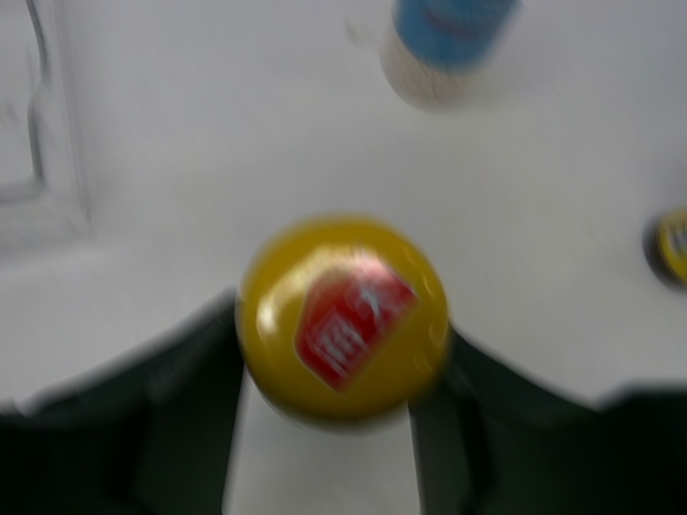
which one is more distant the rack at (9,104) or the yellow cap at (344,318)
The rack.

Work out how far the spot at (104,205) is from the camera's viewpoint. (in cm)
Approx. 26.4 cm.

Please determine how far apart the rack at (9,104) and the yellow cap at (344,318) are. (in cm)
Approx. 27.5 cm.

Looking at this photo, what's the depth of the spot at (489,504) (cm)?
Approx. 6.3 cm.

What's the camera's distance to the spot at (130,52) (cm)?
Approx. 28.8 cm.

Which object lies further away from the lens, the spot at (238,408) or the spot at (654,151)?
The spot at (654,151).

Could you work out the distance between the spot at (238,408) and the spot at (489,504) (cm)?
Approx. 8.2 cm.

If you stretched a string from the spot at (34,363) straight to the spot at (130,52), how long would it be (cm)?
Approx. 18.0 cm.

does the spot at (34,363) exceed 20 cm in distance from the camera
Yes.

